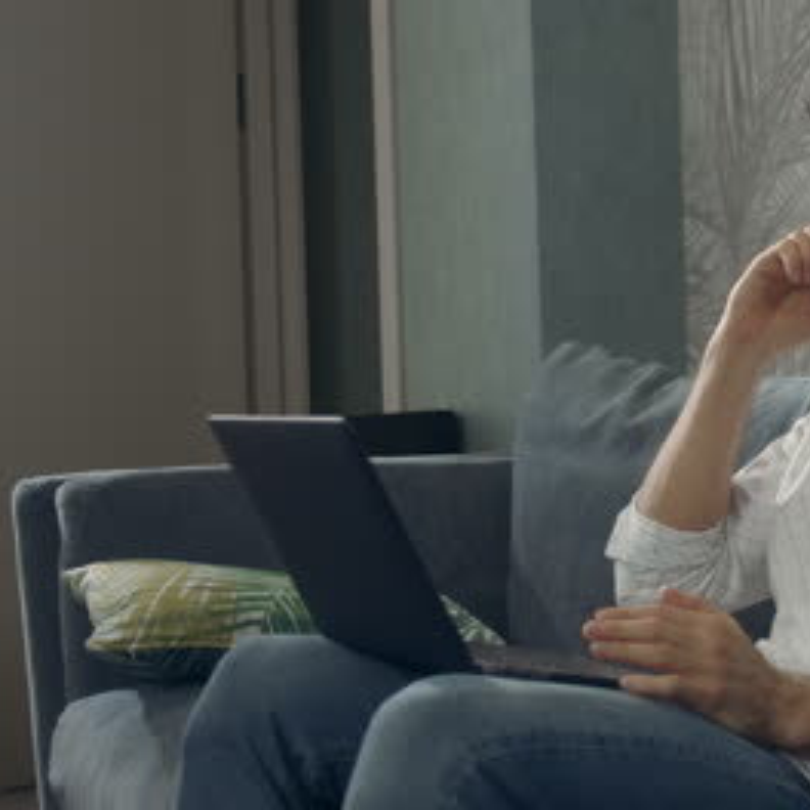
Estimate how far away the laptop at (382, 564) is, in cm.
266.6
